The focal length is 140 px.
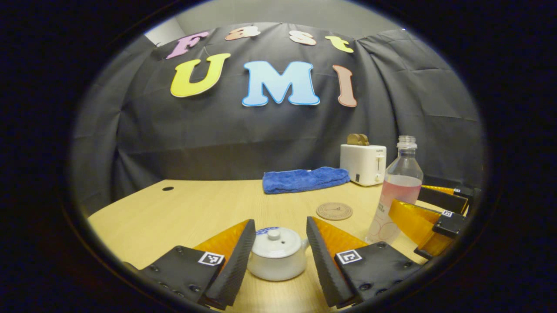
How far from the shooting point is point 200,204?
356 millimetres

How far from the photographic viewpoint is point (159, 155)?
1.895 ft

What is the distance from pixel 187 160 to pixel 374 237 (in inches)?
30.20

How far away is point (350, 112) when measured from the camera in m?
0.677

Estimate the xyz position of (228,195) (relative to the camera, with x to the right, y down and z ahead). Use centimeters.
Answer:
(-16.2, 13.5, 44.5)

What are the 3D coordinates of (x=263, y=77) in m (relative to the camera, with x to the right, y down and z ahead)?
(-0.065, -0.493, 0.604)

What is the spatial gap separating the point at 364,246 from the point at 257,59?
0.911 metres

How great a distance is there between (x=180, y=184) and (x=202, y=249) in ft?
2.039

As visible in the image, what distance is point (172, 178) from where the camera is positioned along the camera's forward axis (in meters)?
0.612

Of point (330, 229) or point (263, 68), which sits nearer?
point (330, 229)

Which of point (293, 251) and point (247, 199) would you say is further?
point (247, 199)

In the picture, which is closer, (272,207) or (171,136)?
(272,207)

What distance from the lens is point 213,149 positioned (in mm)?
613

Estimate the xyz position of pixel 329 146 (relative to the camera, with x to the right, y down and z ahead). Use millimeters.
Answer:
(276, -83, 677)

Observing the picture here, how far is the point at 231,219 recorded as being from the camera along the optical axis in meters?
0.286

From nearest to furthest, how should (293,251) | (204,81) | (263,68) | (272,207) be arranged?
(293,251), (272,207), (204,81), (263,68)

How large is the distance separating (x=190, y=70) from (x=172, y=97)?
21.7 centimetres

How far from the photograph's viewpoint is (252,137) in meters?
0.628

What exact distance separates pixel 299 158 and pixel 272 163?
0.435 feet

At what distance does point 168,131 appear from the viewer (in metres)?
0.565

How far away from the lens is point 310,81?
2.062ft

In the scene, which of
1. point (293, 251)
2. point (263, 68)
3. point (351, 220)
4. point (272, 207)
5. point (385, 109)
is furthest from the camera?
point (385, 109)

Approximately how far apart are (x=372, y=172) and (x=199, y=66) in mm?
1079
